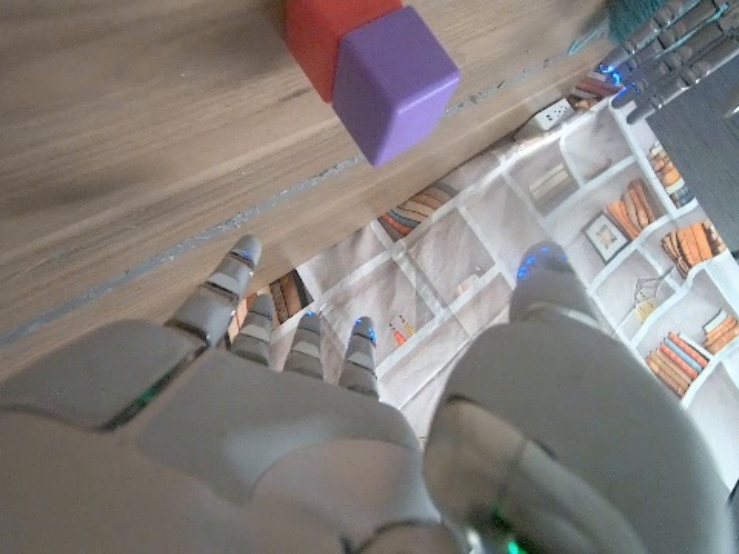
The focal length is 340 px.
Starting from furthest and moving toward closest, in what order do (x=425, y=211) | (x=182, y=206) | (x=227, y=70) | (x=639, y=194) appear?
1. (x=639, y=194)
2. (x=425, y=211)
3. (x=182, y=206)
4. (x=227, y=70)

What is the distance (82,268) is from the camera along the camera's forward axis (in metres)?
0.227

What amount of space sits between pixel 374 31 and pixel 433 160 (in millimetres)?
458

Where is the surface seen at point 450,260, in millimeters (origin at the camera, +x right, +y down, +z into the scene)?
(152, -27, 666)

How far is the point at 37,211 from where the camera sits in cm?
17.0

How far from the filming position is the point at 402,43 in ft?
0.502

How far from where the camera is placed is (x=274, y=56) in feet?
0.630

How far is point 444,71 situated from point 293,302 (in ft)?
1.508

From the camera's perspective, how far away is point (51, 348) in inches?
11.11

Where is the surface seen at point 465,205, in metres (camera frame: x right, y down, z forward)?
(0.193, -0.132, 0.713)

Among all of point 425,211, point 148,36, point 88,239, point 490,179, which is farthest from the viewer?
point 490,179

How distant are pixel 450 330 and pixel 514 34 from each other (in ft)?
1.349

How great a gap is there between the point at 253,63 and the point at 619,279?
2.838ft

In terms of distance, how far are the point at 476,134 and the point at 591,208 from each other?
392 mm

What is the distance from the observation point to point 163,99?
167mm

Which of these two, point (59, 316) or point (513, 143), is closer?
point (59, 316)

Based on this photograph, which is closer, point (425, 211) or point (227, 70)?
point (227, 70)

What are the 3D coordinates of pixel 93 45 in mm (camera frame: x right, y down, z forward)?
(-106, -82, 130)

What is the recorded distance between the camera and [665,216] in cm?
88.2

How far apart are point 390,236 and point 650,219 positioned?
2.195ft

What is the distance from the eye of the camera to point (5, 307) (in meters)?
0.208

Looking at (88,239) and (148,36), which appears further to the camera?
(88,239)

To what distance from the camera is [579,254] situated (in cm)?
77.3
